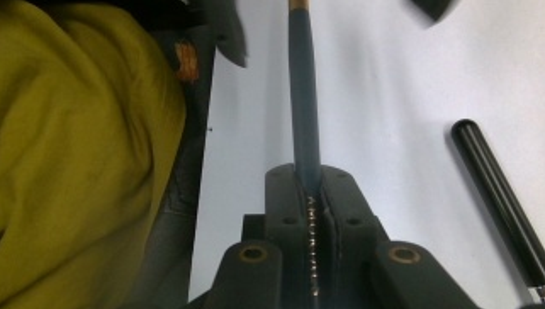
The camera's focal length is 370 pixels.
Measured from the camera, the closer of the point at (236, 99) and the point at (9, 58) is the point at (236, 99).
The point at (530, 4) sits 19 centimeters from the camera.
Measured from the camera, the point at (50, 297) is 23 centimeters away.
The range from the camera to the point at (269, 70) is 20 centimeters.
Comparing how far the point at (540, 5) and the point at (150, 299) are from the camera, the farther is the point at (150, 299).
